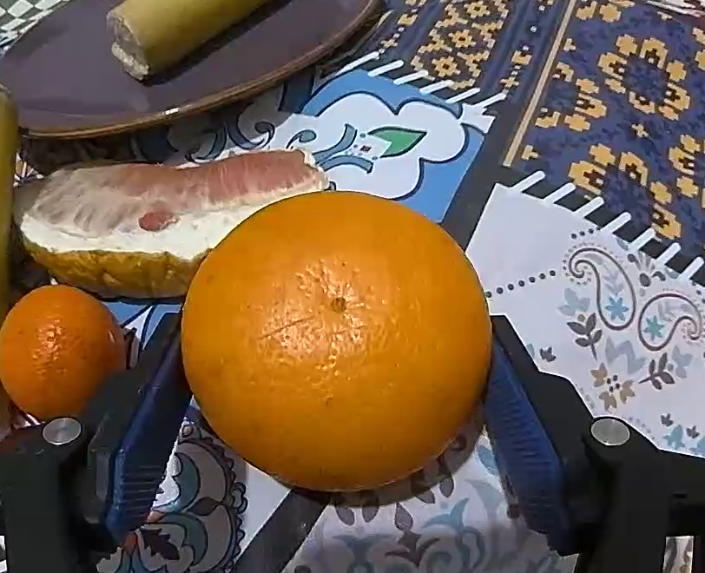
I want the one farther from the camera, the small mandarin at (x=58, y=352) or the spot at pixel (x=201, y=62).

The spot at pixel (x=201, y=62)

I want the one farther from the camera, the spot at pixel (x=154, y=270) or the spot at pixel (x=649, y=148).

The spot at pixel (x=649, y=148)

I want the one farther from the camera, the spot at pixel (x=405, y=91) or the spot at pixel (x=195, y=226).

The spot at pixel (x=405, y=91)

